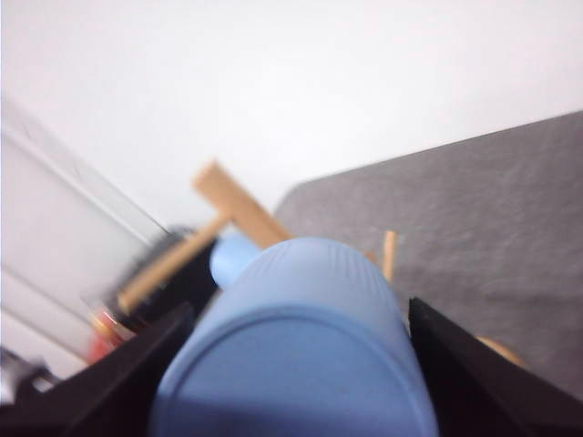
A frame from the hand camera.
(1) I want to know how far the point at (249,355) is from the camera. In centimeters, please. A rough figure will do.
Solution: 8 cm.
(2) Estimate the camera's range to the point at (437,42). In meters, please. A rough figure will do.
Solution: 0.61 m.
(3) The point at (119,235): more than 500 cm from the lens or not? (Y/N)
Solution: N.
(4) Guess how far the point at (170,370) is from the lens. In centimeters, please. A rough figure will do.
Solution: 8 cm.
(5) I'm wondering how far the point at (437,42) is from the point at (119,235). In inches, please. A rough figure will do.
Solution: 72 in.
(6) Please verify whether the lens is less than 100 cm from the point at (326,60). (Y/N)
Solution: Y.
